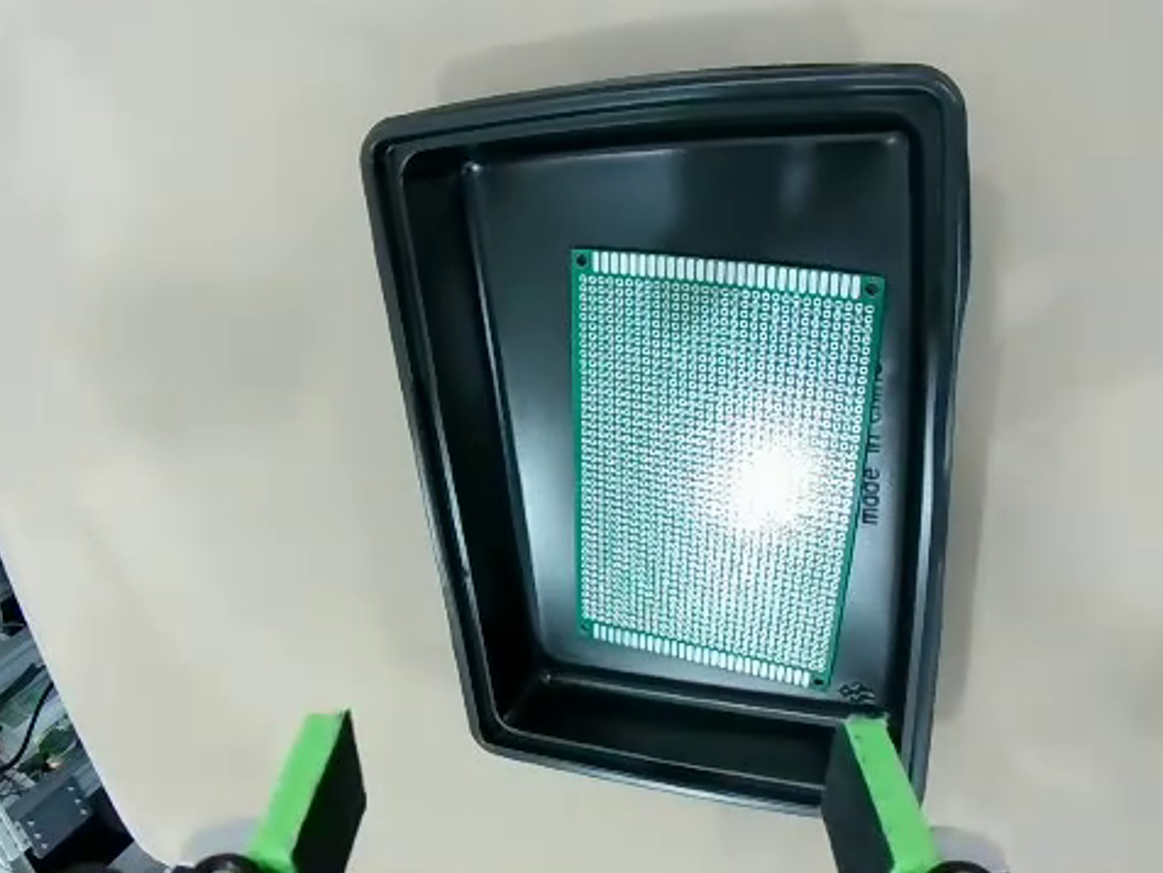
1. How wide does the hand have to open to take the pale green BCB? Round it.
0.08m
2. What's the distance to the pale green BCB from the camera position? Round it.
0.23m
